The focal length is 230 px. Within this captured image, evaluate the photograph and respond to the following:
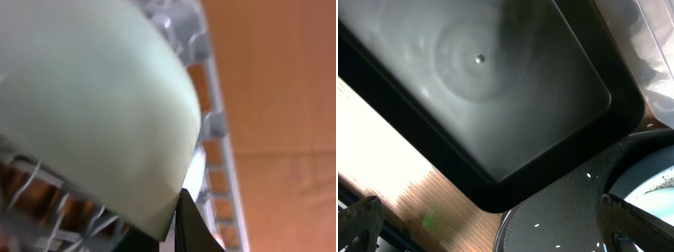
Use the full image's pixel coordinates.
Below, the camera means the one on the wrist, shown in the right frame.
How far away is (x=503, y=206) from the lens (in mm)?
251

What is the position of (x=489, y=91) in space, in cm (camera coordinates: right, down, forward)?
(-1.7, -3.6, 23.4)

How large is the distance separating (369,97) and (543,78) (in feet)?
0.56

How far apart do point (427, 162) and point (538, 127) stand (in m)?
0.14

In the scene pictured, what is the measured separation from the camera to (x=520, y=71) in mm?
229

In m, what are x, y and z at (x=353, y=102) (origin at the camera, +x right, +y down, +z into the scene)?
(-0.160, -0.025, 0.227)

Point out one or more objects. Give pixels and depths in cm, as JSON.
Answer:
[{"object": "shallow black bin", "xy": [474, 83], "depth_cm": 22.9}, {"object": "round black tray", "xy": [558, 217], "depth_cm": 30.0}]

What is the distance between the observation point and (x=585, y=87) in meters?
0.24

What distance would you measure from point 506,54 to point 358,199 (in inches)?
9.83

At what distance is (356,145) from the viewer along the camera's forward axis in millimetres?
245

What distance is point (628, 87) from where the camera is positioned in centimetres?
23.4

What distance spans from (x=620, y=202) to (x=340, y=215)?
0.315ft

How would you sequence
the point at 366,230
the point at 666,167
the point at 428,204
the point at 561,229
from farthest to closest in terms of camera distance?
1. the point at 561,229
2. the point at 428,204
3. the point at 666,167
4. the point at 366,230

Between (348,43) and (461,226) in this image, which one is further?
(461,226)

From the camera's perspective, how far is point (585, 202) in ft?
0.96

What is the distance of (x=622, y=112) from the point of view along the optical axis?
24.9cm

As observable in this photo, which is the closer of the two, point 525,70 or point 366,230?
point 366,230

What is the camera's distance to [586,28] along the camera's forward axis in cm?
21.9
